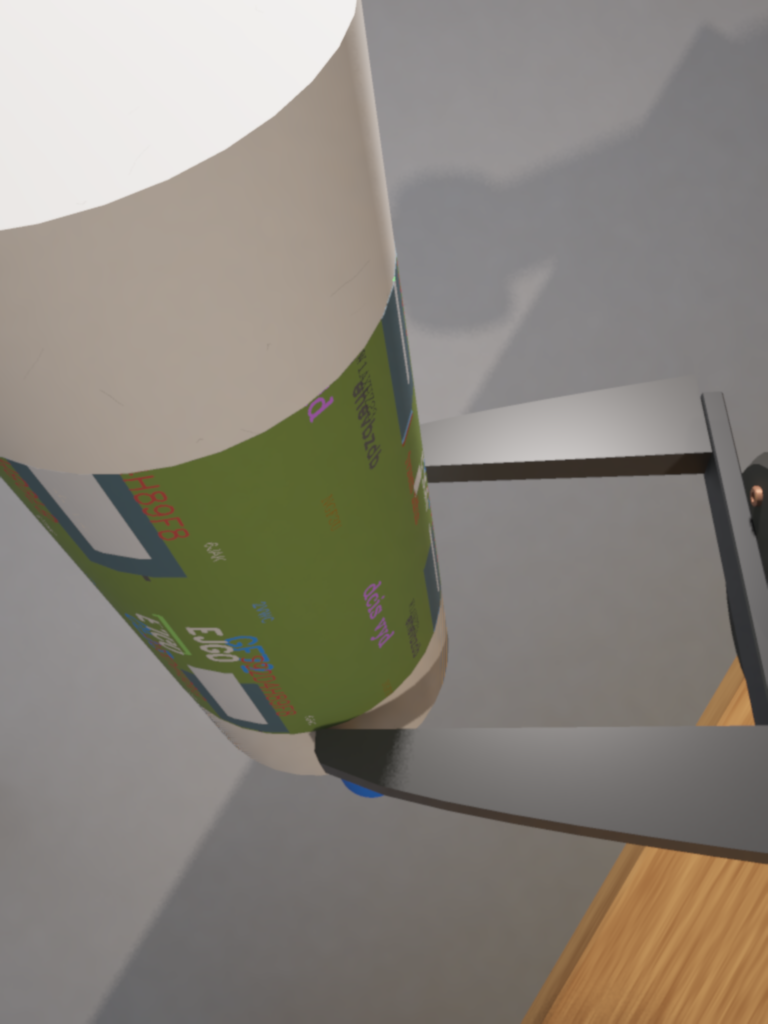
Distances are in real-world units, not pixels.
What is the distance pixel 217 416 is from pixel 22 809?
1482 mm

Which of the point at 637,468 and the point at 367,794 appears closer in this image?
the point at 637,468

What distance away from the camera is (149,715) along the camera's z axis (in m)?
1.393

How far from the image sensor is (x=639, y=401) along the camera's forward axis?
244 mm

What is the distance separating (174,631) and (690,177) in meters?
1.511

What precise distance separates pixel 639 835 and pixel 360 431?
112mm

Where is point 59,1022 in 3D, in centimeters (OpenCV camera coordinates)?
(-52.1, 81.9, 136.6)

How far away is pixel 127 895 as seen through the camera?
137.6cm

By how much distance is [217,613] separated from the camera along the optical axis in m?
0.151

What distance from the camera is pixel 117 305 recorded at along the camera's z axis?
92mm

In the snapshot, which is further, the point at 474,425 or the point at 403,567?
the point at 474,425

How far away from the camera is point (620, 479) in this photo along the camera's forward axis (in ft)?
4.621

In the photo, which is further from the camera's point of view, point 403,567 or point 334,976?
point 334,976

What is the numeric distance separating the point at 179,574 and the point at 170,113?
7.3 centimetres

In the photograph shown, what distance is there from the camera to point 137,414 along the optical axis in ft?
0.348

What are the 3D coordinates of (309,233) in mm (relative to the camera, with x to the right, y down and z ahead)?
(-9, -33, 101)

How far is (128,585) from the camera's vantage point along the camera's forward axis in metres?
0.147
